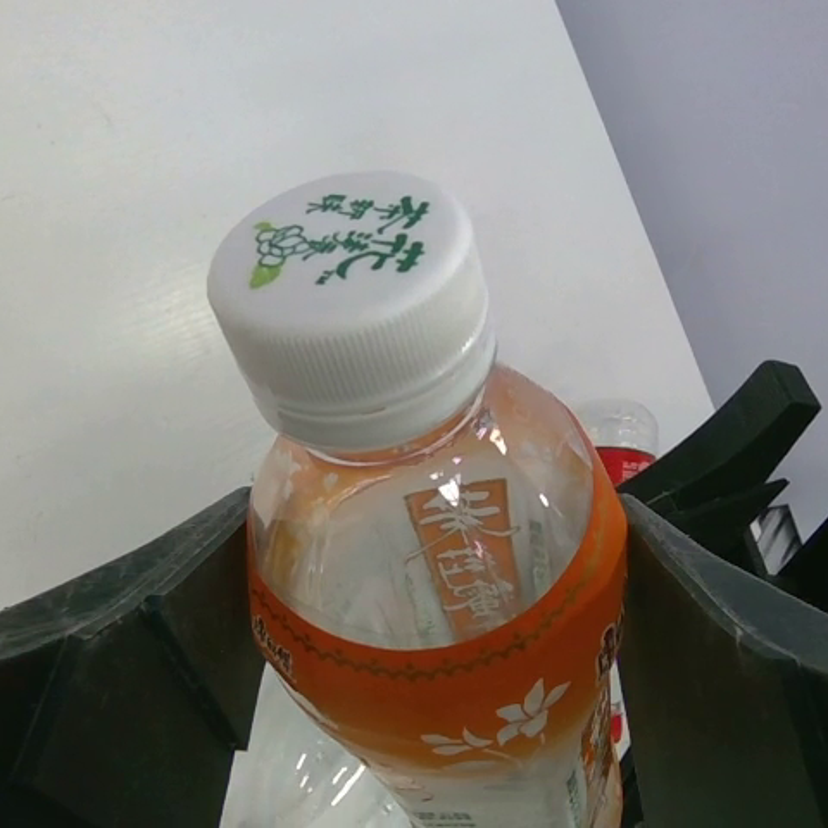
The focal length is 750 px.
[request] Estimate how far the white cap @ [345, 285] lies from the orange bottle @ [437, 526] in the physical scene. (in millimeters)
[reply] Approximately 36 mm.
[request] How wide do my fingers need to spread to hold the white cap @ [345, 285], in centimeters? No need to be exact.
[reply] 3 cm wide.
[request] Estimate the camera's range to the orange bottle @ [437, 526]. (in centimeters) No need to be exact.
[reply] The camera is 10 cm from the orange bottle @ [437, 526].
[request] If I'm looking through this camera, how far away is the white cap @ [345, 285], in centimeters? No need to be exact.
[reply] 9 cm.
